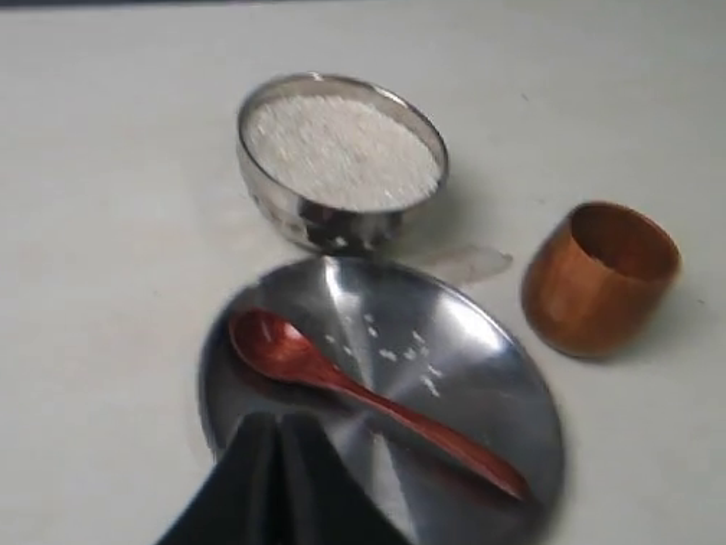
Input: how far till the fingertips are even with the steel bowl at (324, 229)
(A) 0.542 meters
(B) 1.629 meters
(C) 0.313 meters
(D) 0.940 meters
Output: C
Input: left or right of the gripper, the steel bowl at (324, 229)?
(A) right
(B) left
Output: A
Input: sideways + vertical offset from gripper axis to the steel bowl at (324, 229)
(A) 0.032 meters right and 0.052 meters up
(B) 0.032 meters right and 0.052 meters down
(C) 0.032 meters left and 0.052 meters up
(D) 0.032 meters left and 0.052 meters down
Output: B
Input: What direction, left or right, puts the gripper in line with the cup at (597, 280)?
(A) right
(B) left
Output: A
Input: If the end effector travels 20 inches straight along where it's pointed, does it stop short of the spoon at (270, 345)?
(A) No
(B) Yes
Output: A
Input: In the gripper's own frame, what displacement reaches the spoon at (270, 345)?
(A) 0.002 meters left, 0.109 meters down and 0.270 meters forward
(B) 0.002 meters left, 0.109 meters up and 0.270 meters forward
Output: A
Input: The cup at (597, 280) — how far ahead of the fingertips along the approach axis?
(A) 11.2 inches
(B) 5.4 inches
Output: A
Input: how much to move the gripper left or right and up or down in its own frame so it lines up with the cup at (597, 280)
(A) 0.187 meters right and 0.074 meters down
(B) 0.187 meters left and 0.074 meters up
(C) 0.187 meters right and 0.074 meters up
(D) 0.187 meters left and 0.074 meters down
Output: A
